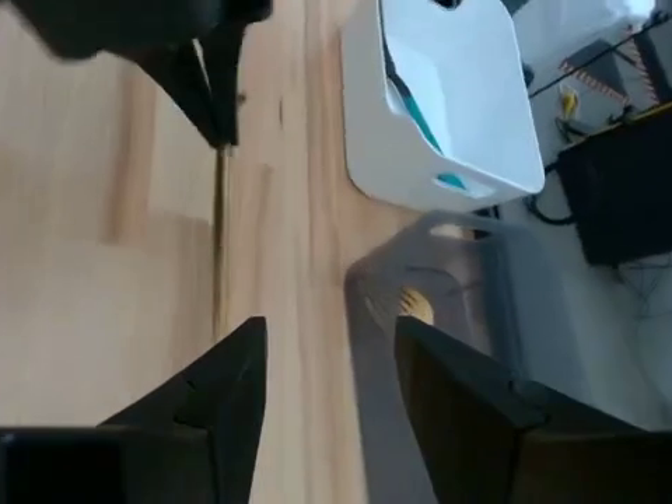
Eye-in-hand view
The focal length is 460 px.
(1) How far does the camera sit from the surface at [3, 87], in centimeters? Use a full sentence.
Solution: From the viewpoint of this photo, the surface at [3, 87] is 22.9 centimeters away.
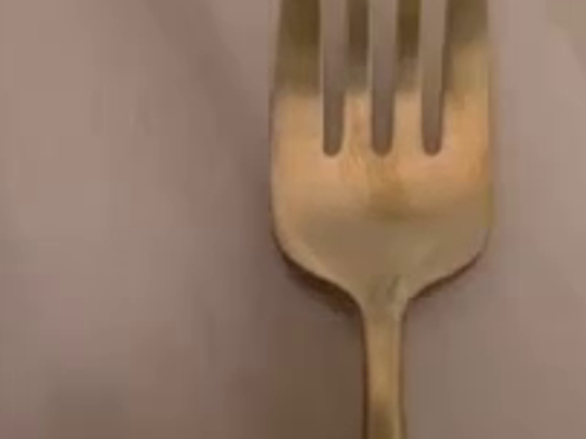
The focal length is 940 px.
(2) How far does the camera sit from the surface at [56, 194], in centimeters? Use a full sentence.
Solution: From the viewpoint of this photo, the surface at [56, 194] is 11.2 centimeters away.
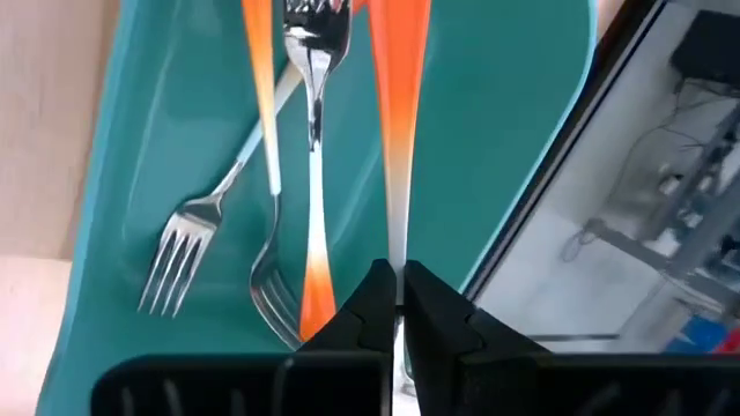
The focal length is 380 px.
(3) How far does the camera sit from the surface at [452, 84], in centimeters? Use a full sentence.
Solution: From the viewpoint of this photo, the surface at [452, 84] is 17.2 centimeters away.
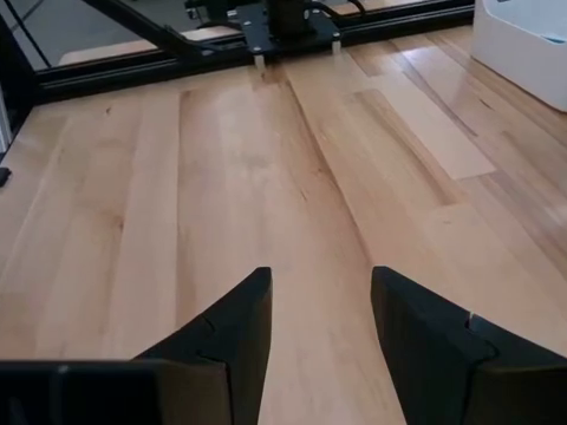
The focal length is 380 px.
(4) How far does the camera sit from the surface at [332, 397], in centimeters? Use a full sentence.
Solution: From the viewpoint of this photo, the surface at [332, 397] is 20.3 centimeters away.
